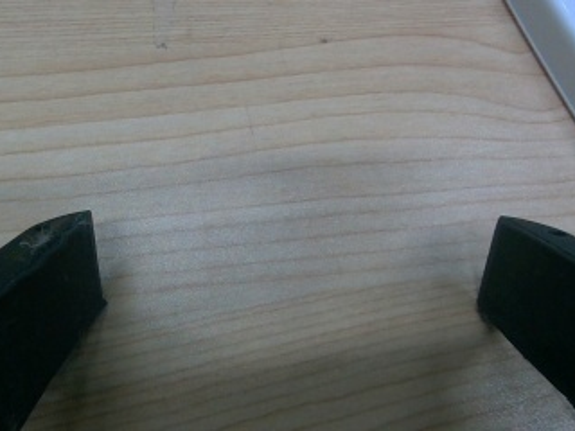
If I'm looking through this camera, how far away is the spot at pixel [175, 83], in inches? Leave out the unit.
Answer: 4.8
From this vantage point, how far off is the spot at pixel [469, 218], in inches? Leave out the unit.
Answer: 4.3
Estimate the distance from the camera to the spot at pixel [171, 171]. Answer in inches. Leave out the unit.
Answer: 4.3
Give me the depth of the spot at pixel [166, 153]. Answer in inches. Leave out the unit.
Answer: 4.4
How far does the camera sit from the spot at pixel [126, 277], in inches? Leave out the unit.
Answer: 3.7
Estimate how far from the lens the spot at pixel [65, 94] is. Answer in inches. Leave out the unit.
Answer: 4.6
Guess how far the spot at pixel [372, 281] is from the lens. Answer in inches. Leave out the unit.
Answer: 4.0
